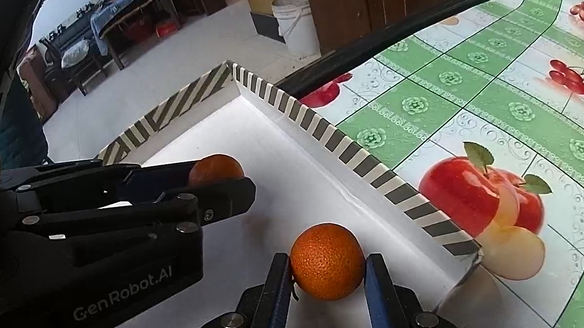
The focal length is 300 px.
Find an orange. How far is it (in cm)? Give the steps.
Location: (326, 255)
Edges: (315, 225), (339, 298)
Apparent size = sqrt((339 - 315)^2 + (298 - 225)^2) = 77 px
Actual size: about 3.1 cm
Distance = focal length * actual size / apparent size = 300 * 3.1 / 77 = 12.1 cm
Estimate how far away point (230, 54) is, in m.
2.07
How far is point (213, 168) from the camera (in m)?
0.15
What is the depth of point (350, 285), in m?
0.11
